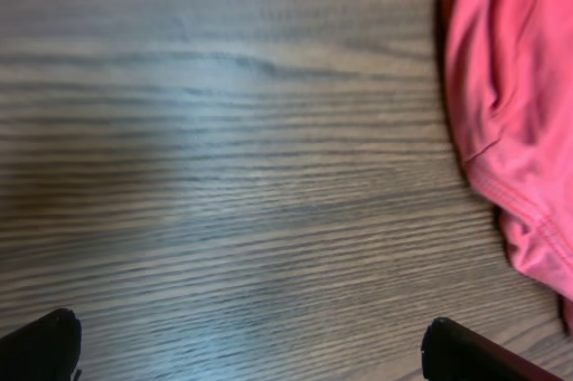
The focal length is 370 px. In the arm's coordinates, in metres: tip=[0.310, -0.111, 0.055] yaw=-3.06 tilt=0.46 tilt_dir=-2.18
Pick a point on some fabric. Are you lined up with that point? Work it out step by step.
Fabric: pixel (527, 55)
Where the gripper would land: (206, 264)
Gap right in the image ~ 0.167 m
Gap up in the image ~ 0.101 m
Image right, in the arm's axes = (cos(yaw), sin(yaw)) = (cos(-3.06), sin(-3.06)) = (-0.997, -0.082)
Image up, in the arm's axes = (-sin(yaw), cos(yaw)) = (0.082, -0.997)
Move = gap right * image right + gap up * image up = 0.167 * (-0.997, -0.082) + 0.101 * (0.082, -0.997) = (-0.158, -0.114) m
Goal = tip + move = (0.310, -0.111) + (-0.158, -0.114) = (0.152, -0.225) m
Distance to move = sqrt((-0.158)**2 + (-0.114)**2) = 0.195 m
Lined up (within 0.02 m)? 0.195 >= 0.02, so no
